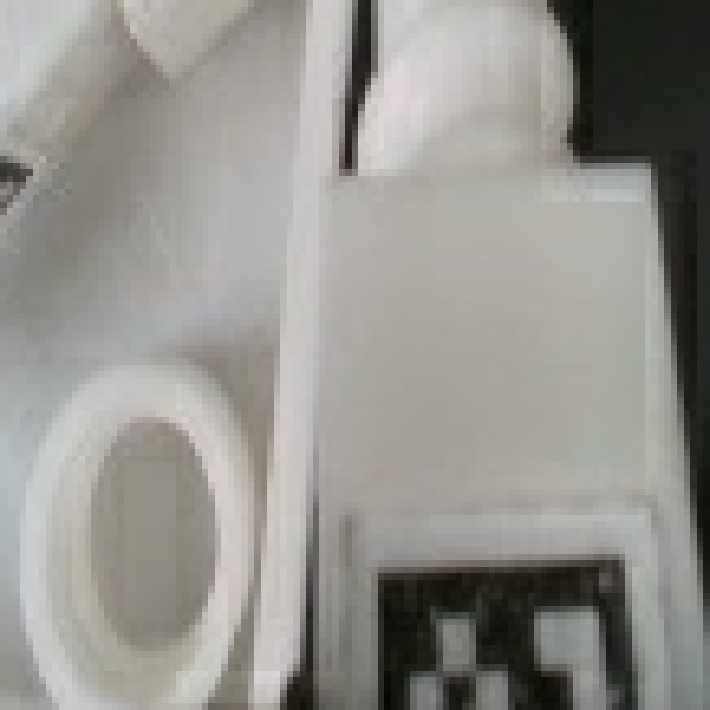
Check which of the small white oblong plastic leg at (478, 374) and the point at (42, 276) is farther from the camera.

The farther one is the point at (42, 276).

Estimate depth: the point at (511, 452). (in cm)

It's roughly 7.7 cm from the lens.

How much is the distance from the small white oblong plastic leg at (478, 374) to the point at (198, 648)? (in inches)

They're about 3.7 in apart.

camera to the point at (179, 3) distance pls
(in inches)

6.2 in.

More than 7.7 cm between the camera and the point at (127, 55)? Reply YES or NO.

YES

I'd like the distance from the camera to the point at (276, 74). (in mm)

Roughly 184 mm from the viewpoint.

